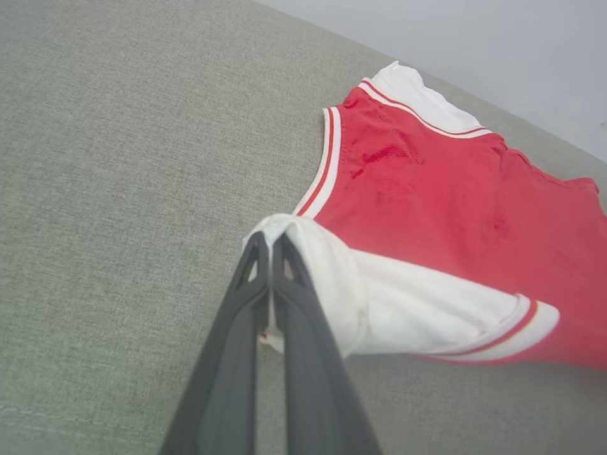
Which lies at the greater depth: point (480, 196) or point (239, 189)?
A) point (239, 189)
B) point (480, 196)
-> B
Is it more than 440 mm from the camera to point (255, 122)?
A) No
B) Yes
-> A
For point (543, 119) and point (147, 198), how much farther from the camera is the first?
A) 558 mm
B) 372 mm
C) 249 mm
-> A
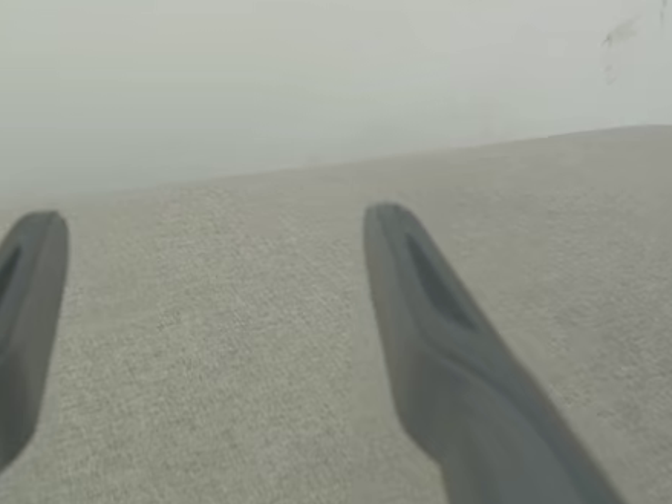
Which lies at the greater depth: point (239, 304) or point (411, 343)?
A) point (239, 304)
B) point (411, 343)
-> A
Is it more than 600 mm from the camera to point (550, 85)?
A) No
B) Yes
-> B
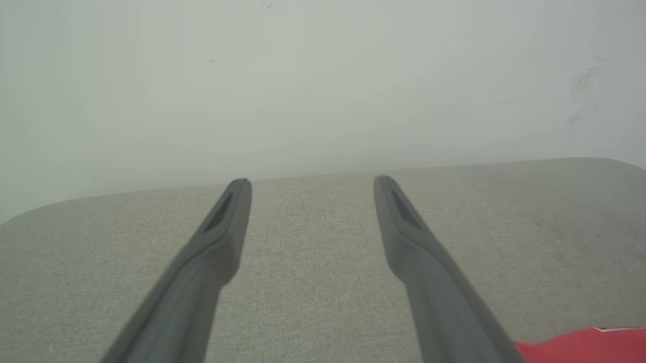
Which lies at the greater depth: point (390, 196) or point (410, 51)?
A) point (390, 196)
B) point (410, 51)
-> B
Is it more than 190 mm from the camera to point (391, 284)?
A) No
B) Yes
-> B
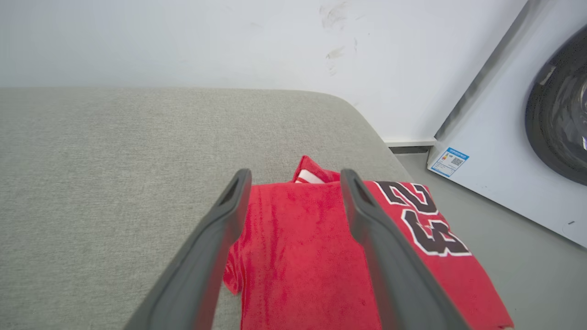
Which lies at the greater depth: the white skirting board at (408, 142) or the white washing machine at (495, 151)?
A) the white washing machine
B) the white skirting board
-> B
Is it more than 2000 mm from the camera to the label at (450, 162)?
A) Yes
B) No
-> B
